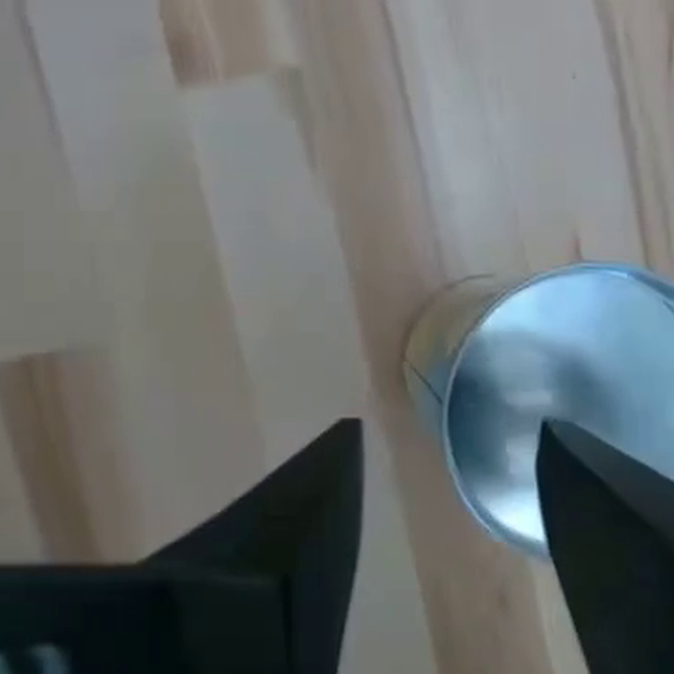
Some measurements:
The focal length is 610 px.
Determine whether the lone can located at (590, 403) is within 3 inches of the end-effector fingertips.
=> yes
